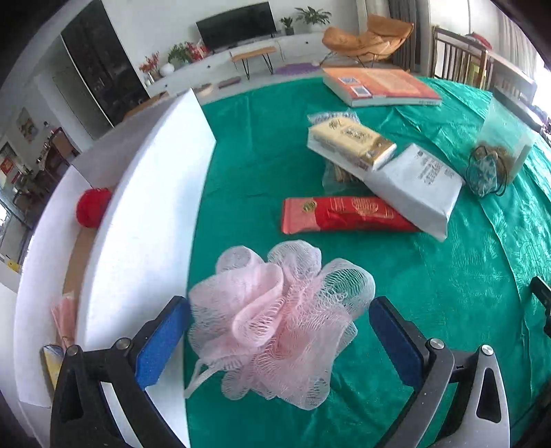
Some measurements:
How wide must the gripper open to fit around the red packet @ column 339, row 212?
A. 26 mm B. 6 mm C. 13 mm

A

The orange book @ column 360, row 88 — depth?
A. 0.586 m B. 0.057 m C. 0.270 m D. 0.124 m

C

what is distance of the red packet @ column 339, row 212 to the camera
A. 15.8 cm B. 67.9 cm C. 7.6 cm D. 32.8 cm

A

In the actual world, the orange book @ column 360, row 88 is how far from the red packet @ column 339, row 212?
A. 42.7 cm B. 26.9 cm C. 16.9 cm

B

